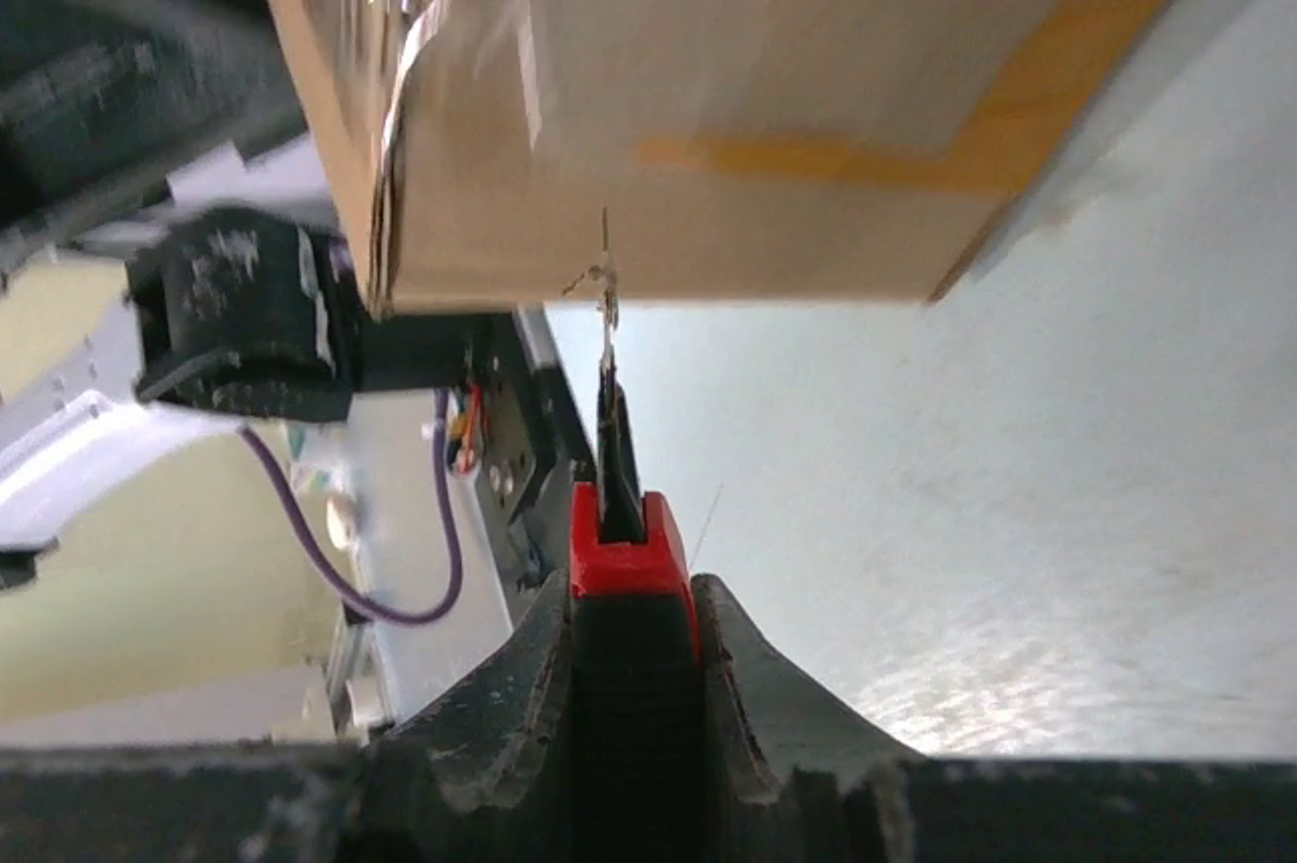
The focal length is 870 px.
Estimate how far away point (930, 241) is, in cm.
16.5
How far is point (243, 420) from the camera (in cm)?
38.1
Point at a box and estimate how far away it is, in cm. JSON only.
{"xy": [806, 141], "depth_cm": 13.2}
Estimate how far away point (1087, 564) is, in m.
0.163
